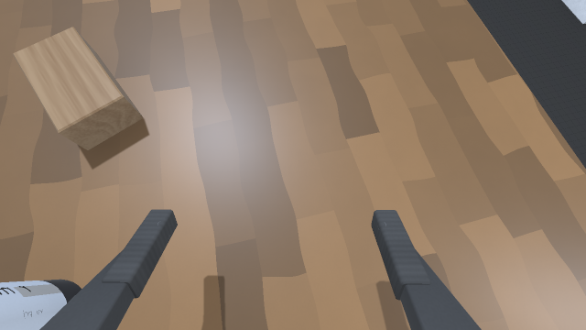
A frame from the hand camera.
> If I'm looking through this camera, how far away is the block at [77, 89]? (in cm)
16.3 cm.
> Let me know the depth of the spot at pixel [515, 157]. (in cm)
Estimated at 18.7 cm.
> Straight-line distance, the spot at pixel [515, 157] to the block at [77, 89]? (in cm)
Around 30.3 cm.
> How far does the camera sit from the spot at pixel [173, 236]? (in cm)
Its depth is about 15.8 cm.
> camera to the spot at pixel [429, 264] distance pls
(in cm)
15.8 cm or so.
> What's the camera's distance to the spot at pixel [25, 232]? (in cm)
Somewhere near 15.5 cm.
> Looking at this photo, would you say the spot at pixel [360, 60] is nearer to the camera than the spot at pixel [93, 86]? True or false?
False.
